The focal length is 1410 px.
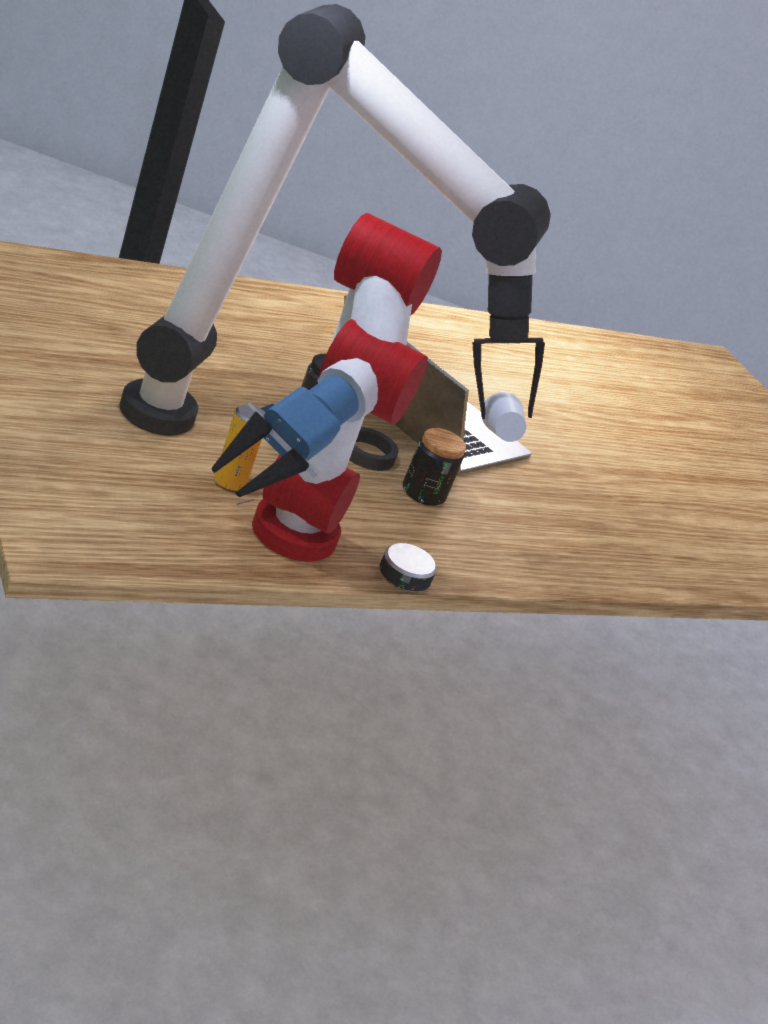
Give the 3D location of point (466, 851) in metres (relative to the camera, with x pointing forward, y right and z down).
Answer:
(2.976, 0.174, 0.715)

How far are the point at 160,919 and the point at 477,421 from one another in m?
1.091

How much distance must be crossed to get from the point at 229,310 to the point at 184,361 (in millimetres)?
558

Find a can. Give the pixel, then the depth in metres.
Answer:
(407, 567), 2.146 metres

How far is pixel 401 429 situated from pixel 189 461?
1.566ft

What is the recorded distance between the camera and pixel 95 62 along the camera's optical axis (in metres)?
5.114

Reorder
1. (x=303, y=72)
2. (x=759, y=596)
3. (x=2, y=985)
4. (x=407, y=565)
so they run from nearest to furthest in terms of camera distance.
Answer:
(x=303, y=72)
(x=407, y=565)
(x=2, y=985)
(x=759, y=596)

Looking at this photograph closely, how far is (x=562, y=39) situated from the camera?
4901mm

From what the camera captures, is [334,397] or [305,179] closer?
[334,397]

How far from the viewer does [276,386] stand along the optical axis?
2.562m

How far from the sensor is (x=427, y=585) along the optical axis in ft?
7.102

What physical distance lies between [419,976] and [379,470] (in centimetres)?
97.5

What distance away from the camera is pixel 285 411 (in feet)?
5.746

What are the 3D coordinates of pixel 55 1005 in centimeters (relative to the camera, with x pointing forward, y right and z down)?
(235.1, -54.7, 82.2)

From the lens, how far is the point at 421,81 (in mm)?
5024

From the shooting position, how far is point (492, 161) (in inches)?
202.38

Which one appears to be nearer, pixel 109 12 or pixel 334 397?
pixel 334 397

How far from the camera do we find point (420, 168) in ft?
6.655
